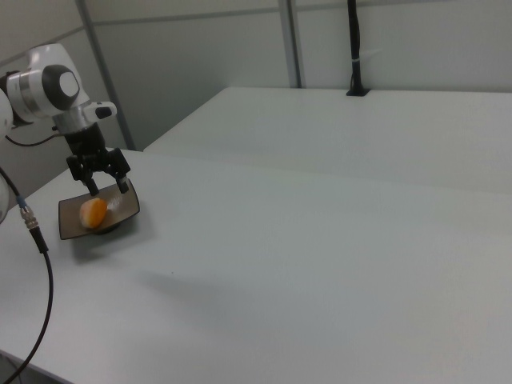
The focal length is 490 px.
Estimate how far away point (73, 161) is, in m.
1.120
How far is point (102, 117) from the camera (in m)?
1.050
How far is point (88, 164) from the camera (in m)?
1.097
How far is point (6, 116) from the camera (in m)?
0.718
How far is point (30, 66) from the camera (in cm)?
93.5
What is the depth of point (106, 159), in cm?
108.2
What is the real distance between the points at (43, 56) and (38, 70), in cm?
5.3
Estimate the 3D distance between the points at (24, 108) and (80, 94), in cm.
13.8
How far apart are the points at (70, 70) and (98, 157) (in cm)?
19.4
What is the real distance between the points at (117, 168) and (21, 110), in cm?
23.2
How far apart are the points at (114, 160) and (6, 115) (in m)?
0.355
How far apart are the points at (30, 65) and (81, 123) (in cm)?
15.0
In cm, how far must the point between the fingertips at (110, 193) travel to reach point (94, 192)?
4.3
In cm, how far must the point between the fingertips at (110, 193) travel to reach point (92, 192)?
4.5
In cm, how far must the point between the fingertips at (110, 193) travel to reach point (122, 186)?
5.5
